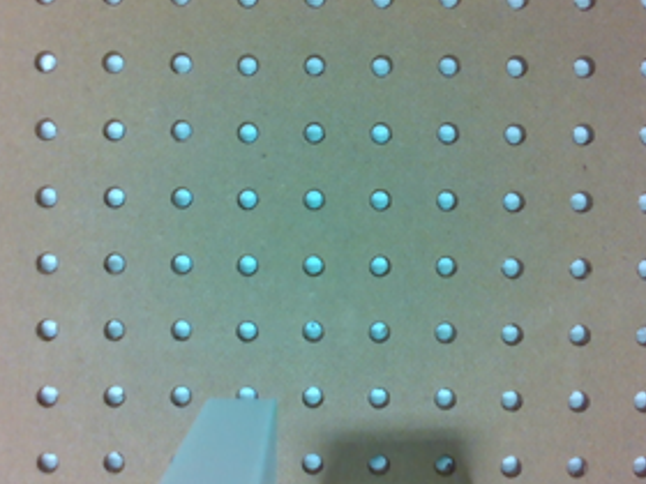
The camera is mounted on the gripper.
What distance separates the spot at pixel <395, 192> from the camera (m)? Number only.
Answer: 0.270
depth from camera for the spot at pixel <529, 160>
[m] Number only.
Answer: 0.271
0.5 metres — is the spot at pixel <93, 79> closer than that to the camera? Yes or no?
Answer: Yes.
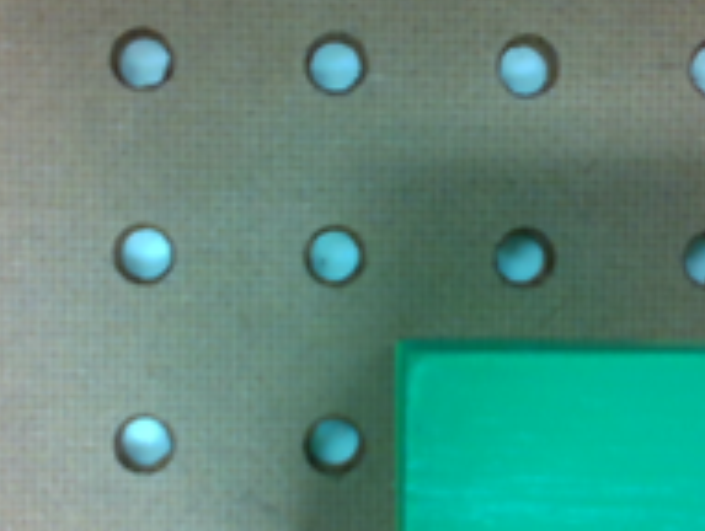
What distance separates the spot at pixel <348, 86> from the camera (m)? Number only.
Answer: 0.153
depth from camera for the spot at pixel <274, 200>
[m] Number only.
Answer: 0.151
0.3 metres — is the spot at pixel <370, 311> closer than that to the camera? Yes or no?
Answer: Yes.
